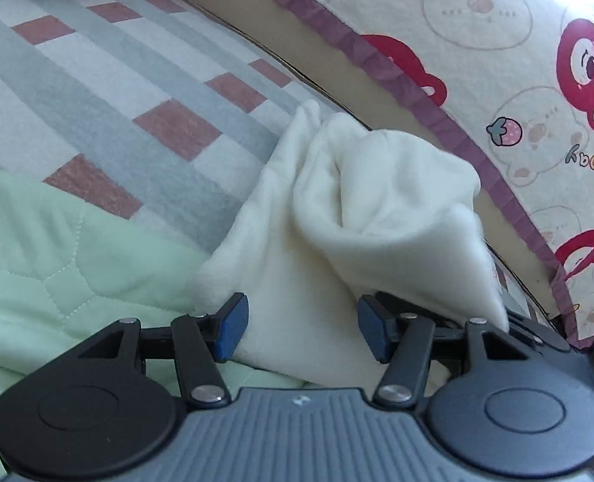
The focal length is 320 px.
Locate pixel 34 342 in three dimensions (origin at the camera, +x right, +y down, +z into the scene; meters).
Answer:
(-0.111, 0.044, 0.099)

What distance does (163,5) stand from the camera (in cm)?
41.1

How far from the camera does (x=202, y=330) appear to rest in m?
0.101

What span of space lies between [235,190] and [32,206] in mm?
172

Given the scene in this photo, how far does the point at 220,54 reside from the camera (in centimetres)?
41.1

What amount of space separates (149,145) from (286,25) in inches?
16.00

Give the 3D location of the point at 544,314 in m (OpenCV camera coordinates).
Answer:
(0.743, 0.228, 0.746)

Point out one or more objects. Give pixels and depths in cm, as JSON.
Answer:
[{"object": "bed", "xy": [125, 90], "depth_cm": 26.0}]

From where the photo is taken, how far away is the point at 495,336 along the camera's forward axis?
84 mm

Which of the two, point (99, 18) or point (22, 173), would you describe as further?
point (99, 18)

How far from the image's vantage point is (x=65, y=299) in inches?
5.32

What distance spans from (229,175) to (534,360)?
0.269 metres

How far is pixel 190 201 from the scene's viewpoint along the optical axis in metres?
0.241

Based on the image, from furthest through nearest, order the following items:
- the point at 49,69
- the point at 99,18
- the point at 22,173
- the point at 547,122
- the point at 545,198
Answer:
the point at 545,198 → the point at 547,122 → the point at 99,18 → the point at 49,69 → the point at 22,173

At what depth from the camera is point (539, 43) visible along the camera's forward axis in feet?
1.244

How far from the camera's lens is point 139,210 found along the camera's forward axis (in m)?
0.208

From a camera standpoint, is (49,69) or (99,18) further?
(99,18)

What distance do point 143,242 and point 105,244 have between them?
0.024 meters
